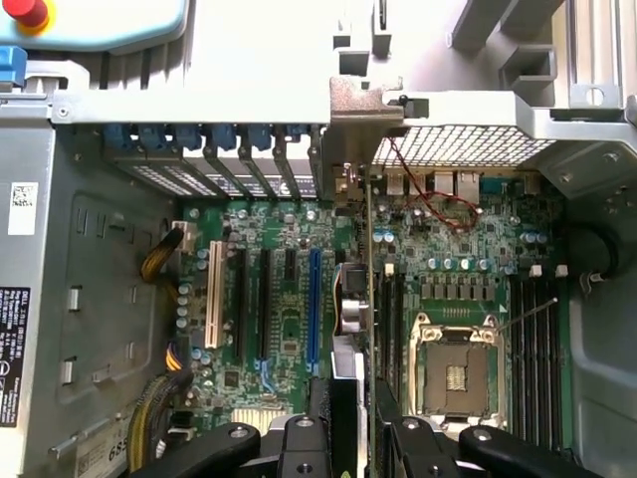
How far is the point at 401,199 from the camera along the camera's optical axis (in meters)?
0.330

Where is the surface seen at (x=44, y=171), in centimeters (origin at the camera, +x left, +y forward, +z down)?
(13.5, 19.1, -3.5)

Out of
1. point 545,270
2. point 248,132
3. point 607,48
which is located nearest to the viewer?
point 248,132

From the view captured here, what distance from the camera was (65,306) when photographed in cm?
20.3

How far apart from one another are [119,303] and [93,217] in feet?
0.206

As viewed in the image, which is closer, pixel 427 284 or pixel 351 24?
pixel 427 284

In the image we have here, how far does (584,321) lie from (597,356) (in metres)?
0.028

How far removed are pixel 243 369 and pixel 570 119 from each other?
28.3 centimetres

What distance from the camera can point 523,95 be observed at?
13.09 inches

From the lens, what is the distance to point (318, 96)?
0.605 ft

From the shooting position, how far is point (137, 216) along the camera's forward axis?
27.8cm

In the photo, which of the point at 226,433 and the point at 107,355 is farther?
the point at 107,355

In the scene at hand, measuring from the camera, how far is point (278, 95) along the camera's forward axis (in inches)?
7.29

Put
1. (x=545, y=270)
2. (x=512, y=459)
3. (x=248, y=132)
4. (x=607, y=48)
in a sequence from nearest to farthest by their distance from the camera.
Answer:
(x=512, y=459) < (x=248, y=132) < (x=545, y=270) < (x=607, y=48)

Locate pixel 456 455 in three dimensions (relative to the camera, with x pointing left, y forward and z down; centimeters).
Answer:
(-3.5, 9.8, 5.3)

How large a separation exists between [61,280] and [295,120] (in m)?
0.145

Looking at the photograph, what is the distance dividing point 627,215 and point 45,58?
49.3cm

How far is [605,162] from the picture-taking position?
0.220 metres

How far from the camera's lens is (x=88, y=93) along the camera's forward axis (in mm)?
188

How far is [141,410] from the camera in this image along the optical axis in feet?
0.793

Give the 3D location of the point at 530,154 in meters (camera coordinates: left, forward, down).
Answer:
(-0.144, 0.264, -0.060)

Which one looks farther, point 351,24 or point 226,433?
point 351,24

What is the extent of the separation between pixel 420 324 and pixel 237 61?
29.1 cm
